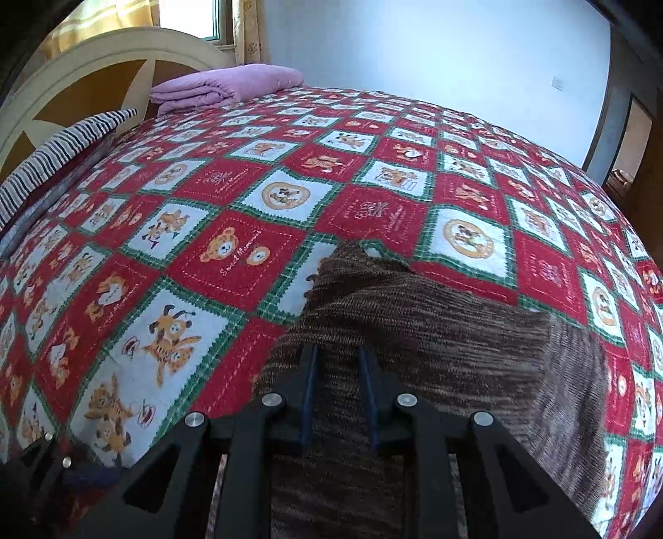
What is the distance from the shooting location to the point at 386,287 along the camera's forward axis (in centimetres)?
13.5

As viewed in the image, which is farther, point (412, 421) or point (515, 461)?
point (412, 421)

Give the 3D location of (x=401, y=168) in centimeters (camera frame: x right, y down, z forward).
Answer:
(9.1, -15.8, 30.9)

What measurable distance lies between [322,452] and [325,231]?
176 mm

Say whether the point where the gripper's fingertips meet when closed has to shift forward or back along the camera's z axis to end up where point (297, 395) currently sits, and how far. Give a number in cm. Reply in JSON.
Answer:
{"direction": "back", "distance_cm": 4.9}

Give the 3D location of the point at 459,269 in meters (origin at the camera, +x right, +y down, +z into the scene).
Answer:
(0.101, -0.013, 0.187)

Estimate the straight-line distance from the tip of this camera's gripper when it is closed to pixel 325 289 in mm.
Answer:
39

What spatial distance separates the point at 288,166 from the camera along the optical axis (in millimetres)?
297

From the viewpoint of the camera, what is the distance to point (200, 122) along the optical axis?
513mm

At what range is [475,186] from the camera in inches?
11.14

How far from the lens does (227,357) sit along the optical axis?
0.482ft

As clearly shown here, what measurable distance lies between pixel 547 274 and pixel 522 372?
137 mm

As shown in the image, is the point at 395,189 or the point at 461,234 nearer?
the point at 461,234

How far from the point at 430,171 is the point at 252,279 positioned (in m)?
0.274

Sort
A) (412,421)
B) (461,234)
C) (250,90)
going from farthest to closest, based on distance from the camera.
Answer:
(250,90)
(461,234)
(412,421)

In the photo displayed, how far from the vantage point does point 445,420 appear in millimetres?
68

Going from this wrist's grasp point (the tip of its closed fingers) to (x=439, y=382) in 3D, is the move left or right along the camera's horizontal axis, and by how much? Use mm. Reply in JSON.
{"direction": "right", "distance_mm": 50}

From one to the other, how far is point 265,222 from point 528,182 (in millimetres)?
447

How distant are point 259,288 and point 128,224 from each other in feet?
0.704

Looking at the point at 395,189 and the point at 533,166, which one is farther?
the point at 533,166

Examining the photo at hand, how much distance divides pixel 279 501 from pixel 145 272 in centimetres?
20.9

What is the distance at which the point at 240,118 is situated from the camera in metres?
0.488

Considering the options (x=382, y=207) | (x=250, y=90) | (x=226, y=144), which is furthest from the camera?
(x=250, y=90)

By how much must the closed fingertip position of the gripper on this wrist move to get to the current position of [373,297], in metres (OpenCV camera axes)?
(0.019, -0.030, 0.001)

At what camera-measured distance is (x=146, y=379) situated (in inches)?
5.06

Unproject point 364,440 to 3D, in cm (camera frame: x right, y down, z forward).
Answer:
(1.3, 6.7, 9.4)

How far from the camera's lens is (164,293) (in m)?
0.174
